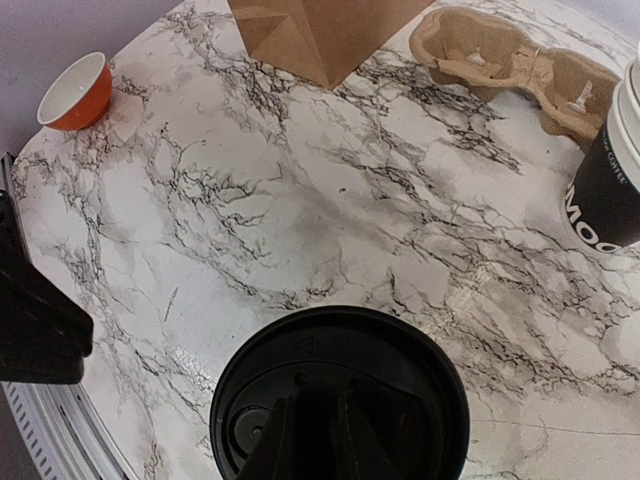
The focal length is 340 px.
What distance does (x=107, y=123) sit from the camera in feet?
1.18

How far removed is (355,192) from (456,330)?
0.404ft

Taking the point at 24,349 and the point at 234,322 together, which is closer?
the point at 24,349

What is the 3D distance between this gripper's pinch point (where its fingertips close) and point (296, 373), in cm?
1.3

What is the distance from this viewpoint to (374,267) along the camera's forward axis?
0.23 metres

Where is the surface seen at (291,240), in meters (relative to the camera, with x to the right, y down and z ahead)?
(-0.015, 0.003, 0.252)

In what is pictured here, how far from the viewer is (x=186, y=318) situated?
0.24m

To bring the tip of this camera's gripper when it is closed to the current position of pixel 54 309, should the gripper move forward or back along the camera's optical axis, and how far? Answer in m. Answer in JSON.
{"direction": "back", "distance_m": 0.044}

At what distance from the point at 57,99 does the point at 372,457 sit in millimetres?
514

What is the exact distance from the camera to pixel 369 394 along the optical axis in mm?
92

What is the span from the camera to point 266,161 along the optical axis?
0.28 meters

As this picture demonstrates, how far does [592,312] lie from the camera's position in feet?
0.61

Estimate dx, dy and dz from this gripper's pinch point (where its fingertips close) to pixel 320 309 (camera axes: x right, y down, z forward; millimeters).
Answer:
(2, -28, 17)

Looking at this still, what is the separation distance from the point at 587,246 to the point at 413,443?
0.22 m

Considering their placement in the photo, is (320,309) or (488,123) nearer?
(320,309)

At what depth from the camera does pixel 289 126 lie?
293mm

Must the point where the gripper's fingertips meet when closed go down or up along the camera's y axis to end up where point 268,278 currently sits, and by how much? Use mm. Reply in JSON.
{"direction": "up", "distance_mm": 22}

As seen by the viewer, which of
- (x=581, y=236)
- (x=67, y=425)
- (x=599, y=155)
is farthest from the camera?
(x=67, y=425)

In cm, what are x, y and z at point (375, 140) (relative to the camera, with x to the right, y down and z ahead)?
(5.2, -7.8, 27.0)

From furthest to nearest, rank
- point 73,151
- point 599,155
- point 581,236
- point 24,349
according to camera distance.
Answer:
point 73,151
point 581,236
point 599,155
point 24,349

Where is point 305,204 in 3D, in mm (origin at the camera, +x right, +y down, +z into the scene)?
(-5, -24, 261)

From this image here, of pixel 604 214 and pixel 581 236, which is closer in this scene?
pixel 604 214

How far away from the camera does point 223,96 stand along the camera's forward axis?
0.33 meters

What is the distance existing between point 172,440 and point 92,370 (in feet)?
0.33

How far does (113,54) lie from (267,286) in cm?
50.6

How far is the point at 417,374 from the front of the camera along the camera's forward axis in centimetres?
9.1

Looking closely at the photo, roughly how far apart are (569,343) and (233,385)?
0.22 meters
